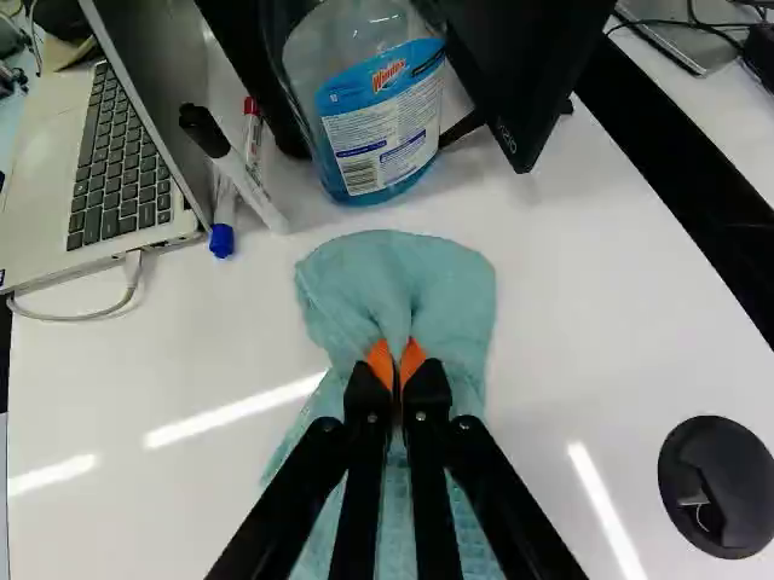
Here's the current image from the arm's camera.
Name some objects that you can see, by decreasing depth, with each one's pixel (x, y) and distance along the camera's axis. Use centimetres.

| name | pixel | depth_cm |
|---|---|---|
| white charging cable | [132, 262] | 25.2 |
| black monitor | [520, 63] | 18.4 |

